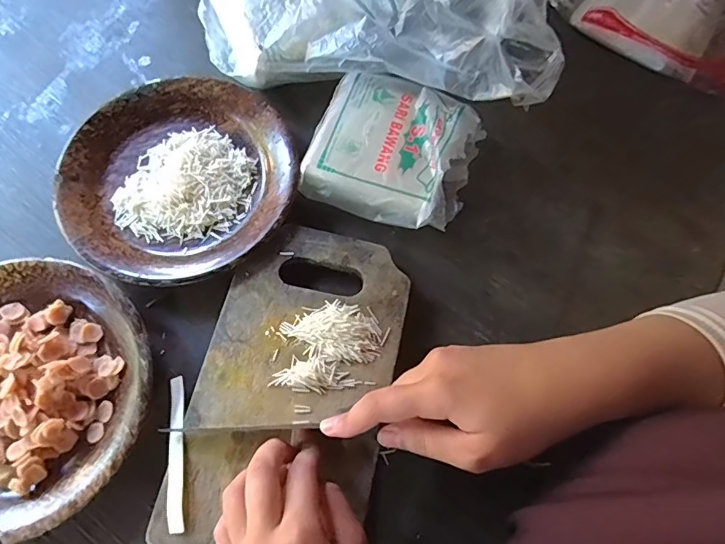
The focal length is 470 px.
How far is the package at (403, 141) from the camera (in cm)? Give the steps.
Edges: (314, 130), (467, 181)
True span ≈ 13.2 cm
Apparent span = sqrt((467 - 314)^2 + (181 - 130)^2) = 161 px
Distance from the camera = focal length * true span / apparent span = 470 * 13.2 / 161 = 38.5 cm
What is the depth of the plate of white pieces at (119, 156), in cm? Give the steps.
Edges: (54, 181), (298, 181)
True span ≈ 20.1 cm
Apparent span = 298 - 54 = 244 px
Distance from the camera = focal length * true span / apparent span = 470 * 20.1 / 244 = 38.7 cm
